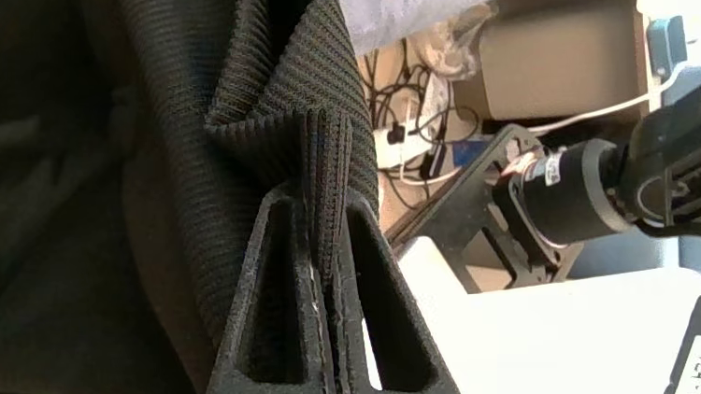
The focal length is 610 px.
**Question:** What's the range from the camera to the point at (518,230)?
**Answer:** 23.0 in

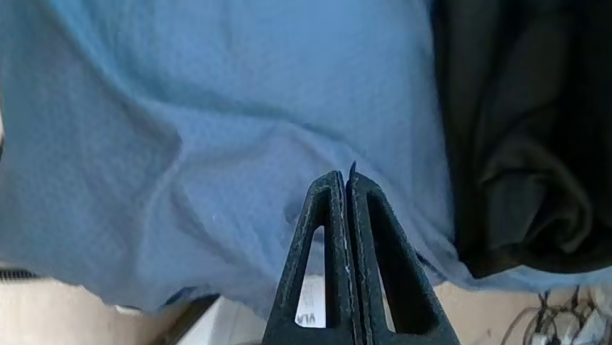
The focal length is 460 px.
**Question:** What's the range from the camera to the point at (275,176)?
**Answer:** 13.1 in

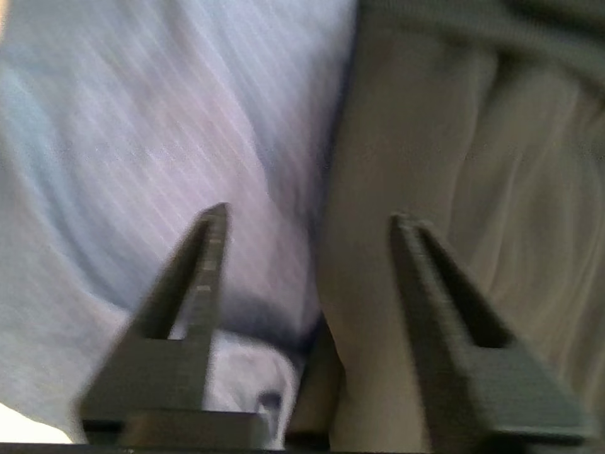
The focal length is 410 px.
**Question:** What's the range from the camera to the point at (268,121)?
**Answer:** 8.3 in

